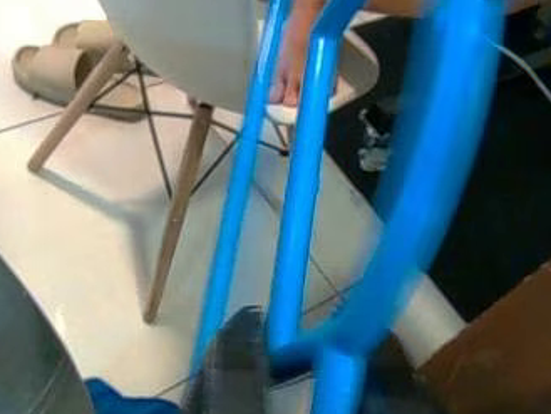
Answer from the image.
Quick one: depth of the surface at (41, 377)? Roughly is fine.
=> The z-distance from the camera to the surface at (41, 377) is 45 cm.
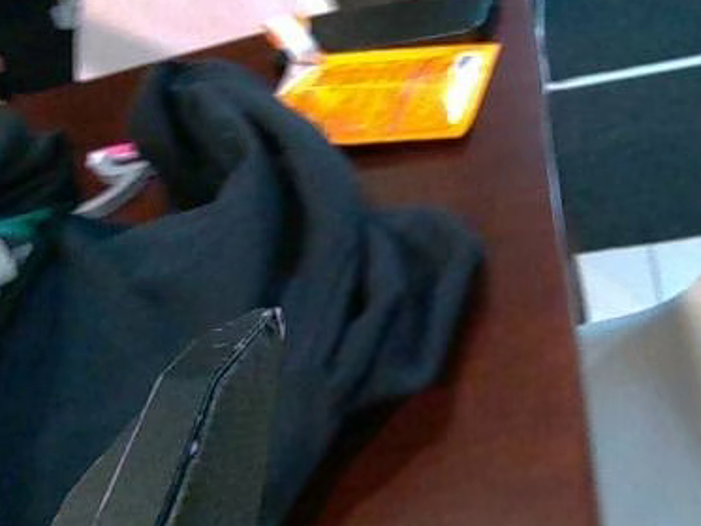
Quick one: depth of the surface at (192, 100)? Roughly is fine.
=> The z-distance from the camera to the surface at (192, 100) is 36 cm.
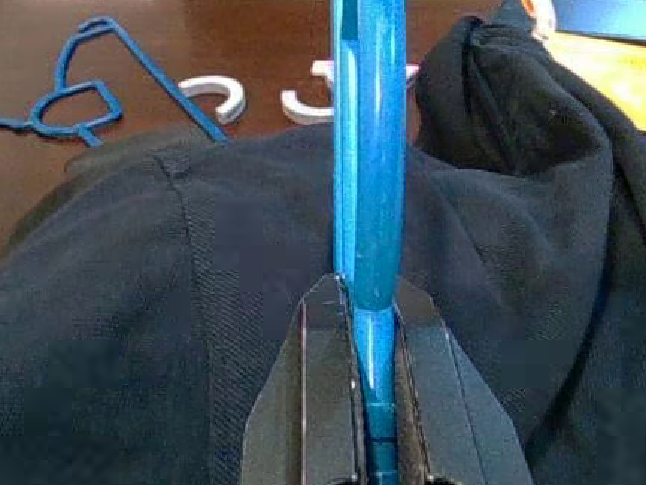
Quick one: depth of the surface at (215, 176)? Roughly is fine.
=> The z-distance from the camera to the surface at (215, 176) is 16 cm.
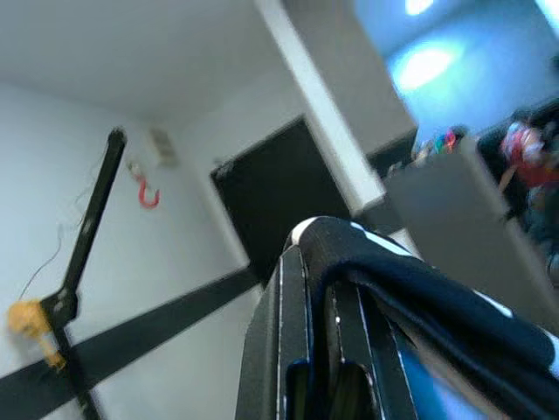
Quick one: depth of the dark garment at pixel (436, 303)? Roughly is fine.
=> The z-distance from the camera to the dark garment at pixel (436, 303) is 8 cm.
